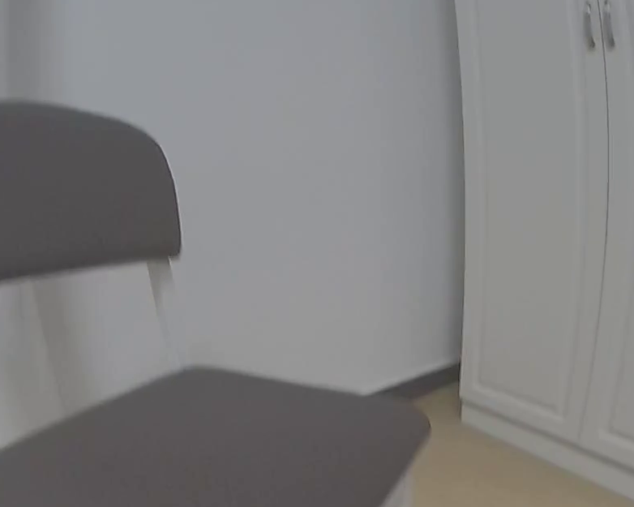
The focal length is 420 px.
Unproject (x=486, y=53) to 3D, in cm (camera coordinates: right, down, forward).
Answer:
(43.0, -53.4, 104.1)

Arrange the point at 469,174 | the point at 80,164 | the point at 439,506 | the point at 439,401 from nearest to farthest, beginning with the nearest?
the point at 80,164, the point at 439,506, the point at 469,174, the point at 439,401

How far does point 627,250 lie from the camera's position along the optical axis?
0.783 m

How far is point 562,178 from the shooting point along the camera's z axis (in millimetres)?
908

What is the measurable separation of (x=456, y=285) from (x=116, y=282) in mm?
1106

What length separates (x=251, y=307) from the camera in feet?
3.411

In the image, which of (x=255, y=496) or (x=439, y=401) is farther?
(x=439, y=401)

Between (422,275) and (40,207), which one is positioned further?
(422,275)

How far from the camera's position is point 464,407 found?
47.27 inches

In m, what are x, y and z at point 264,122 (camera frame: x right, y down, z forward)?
(-0.126, -0.326, 1.045)

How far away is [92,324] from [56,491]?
613 millimetres

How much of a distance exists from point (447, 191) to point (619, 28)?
74.4cm

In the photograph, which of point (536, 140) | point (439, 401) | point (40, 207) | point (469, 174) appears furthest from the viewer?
point (439, 401)

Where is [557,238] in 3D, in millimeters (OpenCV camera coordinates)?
(562, -56, 925)

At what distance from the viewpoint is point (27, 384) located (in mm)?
533

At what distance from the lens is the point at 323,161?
3.740 feet

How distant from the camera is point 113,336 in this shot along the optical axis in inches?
33.45

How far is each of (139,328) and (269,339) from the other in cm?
33.5

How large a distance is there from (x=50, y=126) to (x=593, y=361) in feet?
3.613

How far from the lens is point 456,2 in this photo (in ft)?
3.588

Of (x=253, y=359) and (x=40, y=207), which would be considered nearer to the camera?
(x=40, y=207)

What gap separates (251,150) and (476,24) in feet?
2.223

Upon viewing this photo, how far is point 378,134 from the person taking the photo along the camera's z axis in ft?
4.052
